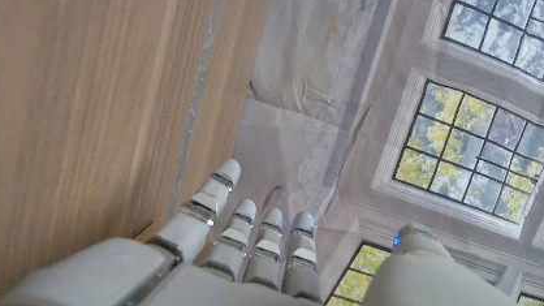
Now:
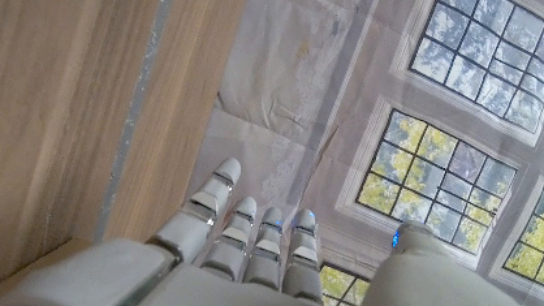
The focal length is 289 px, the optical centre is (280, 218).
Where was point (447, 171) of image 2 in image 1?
[486, 140]
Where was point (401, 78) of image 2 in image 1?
[434, 48]
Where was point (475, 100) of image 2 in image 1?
[513, 64]
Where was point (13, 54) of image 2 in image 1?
[126, 47]
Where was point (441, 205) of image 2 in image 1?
[481, 175]
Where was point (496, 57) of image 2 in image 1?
[533, 17]
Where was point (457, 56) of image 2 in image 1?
[492, 19]
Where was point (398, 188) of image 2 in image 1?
[436, 161]
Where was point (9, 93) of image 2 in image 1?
[123, 83]
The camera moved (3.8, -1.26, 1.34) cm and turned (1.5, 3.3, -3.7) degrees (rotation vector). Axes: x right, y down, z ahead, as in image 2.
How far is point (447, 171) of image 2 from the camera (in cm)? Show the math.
In image 1: (486, 140)
Lens distortion: small, but non-square pixels can throw off triangulation
Estimated depth ~ 51.8 cm
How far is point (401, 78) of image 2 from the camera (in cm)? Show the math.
In image 1: (434, 48)
Lens distortion: small, but non-square pixels can throw off triangulation
Estimated depth ~ 49.2 cm
